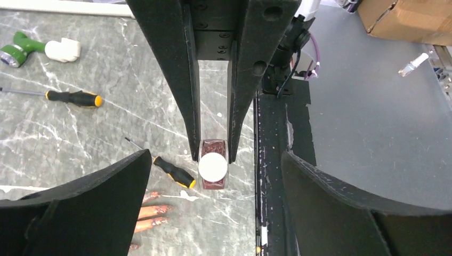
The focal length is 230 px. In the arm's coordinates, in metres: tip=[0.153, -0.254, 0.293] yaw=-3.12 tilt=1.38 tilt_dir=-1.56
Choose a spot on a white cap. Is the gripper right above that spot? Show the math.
White cap: at (212, 166)
Where the gripper would land: (216, 156)
Offset right in the picture ≈ -0.002 m
Offset up in the picture ≈ -0.015 m
Picture right, in the arm's axes = (cos(yaw), sin(yaw)) = (cos(-3.12), sin(-3.12)) = (-1.000, -0.022)
Picture up, in the arm's axes = (-sin(yaw), cos(yaw)) = (0.022, -1.000)
Move = offset right × picture right + offset up × picture up = -0.002 × (-1.000, -0.022) + (-0.015) × (0.022, -1.000) = (0.002, 0.015) m
Target = tip + move = (0.153, -0.254) + (0.002, 0.015) = (0.155, -0.239) m
Distance to move = √(0.002² + 0.015²) = 0.015 m
Lined up (within 0.02 m)? 0.015 < 0.02, so yes
